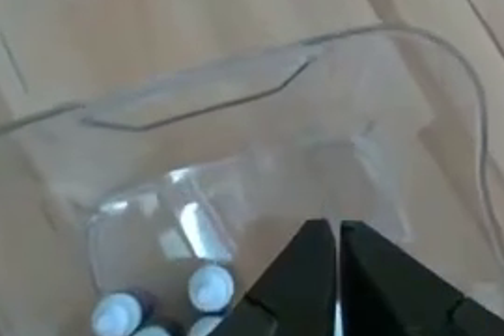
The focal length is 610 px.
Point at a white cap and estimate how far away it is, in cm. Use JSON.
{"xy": [210, 284], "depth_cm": 24.3}
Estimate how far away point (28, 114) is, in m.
0.29
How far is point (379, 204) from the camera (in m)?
0.29
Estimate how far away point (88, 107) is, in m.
0.29
